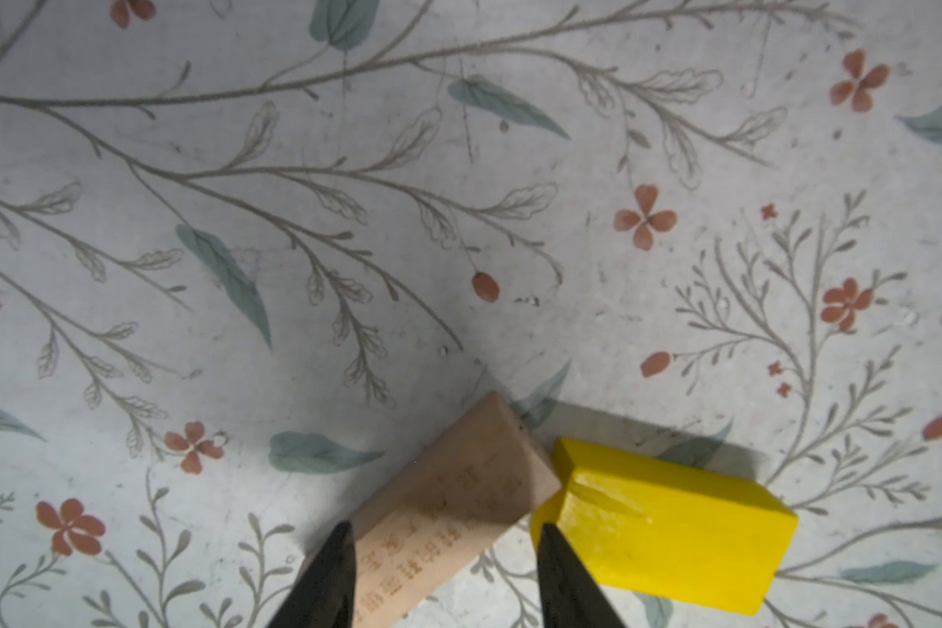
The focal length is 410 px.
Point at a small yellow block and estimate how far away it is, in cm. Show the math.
Location: (681, 533)
Endpoints: (546, 502), (782, 558)
Size in pixels = sqrt((782 - 546)^2 + (558 - 502)^2) = 243 px
Physical size: about 6.0 cm
Distance from the camera = focal length * physical size / size in pixels = 410 * 6.0 / 243 = 10.1 cm
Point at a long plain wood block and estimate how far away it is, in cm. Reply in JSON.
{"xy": [483, 477], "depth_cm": 10.0}
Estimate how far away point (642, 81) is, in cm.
9.3
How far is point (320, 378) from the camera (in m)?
0.11
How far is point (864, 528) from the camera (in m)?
0.12
